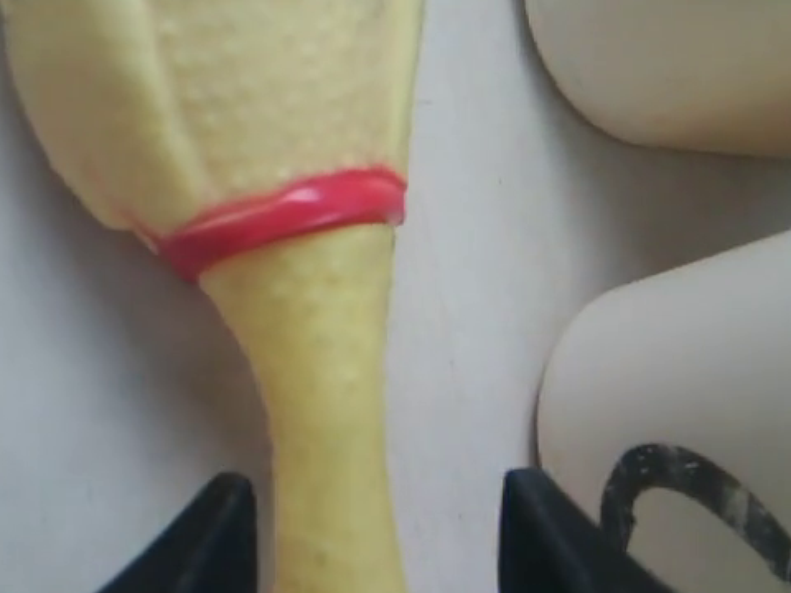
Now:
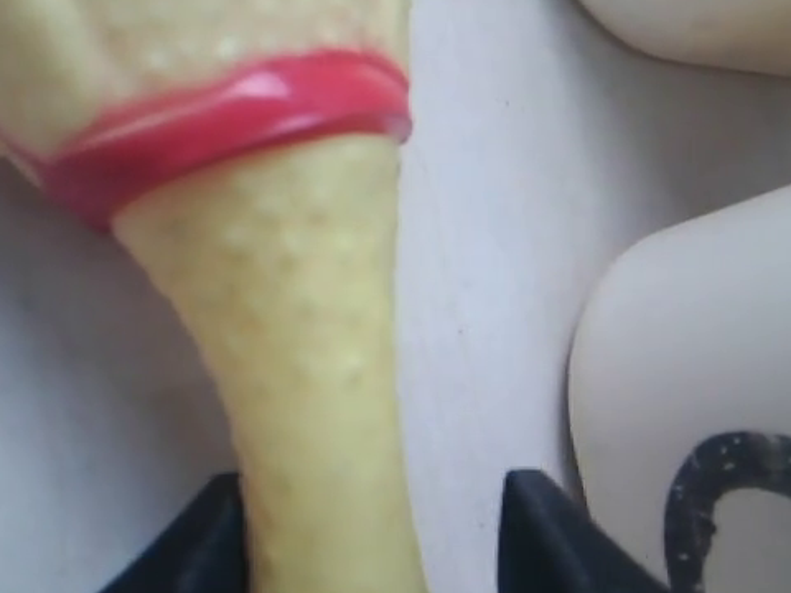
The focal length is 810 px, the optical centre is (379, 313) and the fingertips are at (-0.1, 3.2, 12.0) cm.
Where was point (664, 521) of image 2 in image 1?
[600, 515]
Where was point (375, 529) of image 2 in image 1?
[359, 492]
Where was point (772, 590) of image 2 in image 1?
[673, 567]
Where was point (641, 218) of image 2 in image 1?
[610, 274]
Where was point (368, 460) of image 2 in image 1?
[357, 444]
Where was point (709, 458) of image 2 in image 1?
[631, 464]
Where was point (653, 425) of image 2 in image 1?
[594, 439]
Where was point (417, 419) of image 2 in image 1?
[413, 429]
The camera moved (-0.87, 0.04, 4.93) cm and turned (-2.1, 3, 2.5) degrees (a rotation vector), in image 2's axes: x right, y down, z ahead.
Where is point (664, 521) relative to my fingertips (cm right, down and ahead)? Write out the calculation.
In image 1: (600, 515)
Lens distortion: small
Corrected for the turn = (600, 515) rotated by (2.1, -3, -2.5) degrees = (561, 473)
Parallax in x = 561 - 664 = -103 px
Pixels from centre = 561 - 379 = 182 px
Depth = (focal length · move right - pixels from centre · move ahead) / parallax = (810 · (-0.87) - 182 · 4.93) / (-103) = (-704.7 - 897.26) / (-103) = -1601.96 / (-103) = 15.6 cm
Right of the camera = (x - centre x) · depth / focal length = (664 - 379) · 15.6 / 810 = 5.5 cm
Down from the camera = (y - centre y) · depth / focal length = (521 - 313) · 15.6 / 810 = 4.0 cm
Offset = (right, down, depth) - fingertips = (5.5, 4.0, 15.6) - (-0.1, 3.2, 12.0) = (5.6, 0.8, 3.6) cm
Between the fingers? no
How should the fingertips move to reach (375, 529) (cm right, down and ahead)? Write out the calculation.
In image 1: (359, 492)
Lens distortion: small
Corrected for the turn = (359, 492) rotated by (2.1, -3, -2.5) degrees = (324, 463)
Parallax in y = 463 - 529 = -66 px
Pixels from centre = 463 - 313 = 150 px
Depth = (focal length · move down - pixels from centre · move ahead) / parallax = (810 · 0.04 - 150 · 4.93) / (-66) = (32.4 - 739.5) / (-66) = -707.1 / (-66) = 10.7 cm
Right of the camera = (x - centre x) · depth / focal length = (375 - 379) · 10.7 / 810 = -0.1 cm
Down from the camera = (y - centre y) · depth / focal length = (529 - 313) · 10.7 / 810 = 2.9 cm
Offset = (right, down, depth) - fingertips = (-0.1, 2.9, 10.7) - (-0.1, 3.2, 12.0) = (0.0, -0.3, -1.3) cm
Between the fingers? yes
